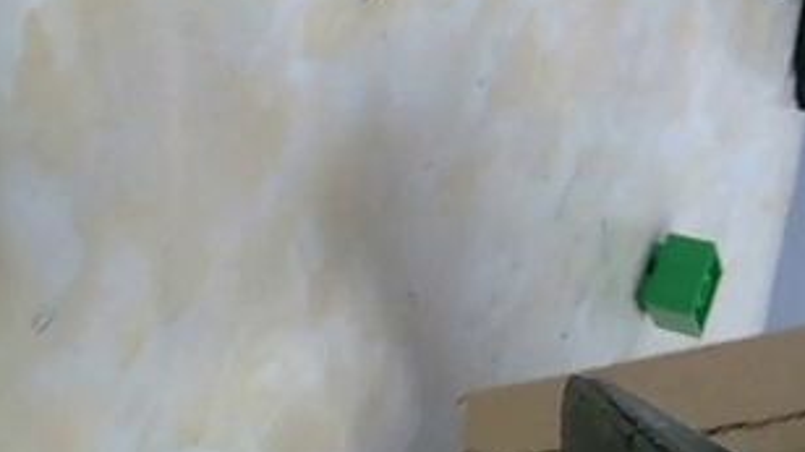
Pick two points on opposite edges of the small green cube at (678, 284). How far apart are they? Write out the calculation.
Actual span ≈ 3.7 cm
Edge pixels: (664, 328), (694, 239)
Apparent span = √((694 - 664)² + (328 - 239)²) = 94 px
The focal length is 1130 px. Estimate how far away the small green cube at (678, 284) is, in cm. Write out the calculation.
Depth = focal length · actual span / apparent span = 1130 · 3.7 / 94 = 44.5 cm
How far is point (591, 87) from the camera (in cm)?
35.2
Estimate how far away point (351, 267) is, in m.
0.25
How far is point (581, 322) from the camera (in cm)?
40.2
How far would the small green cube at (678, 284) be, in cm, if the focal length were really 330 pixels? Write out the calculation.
Depth = focal length · actual span / apparent span = 330 · 3.7 / 94 = 13.0 cm
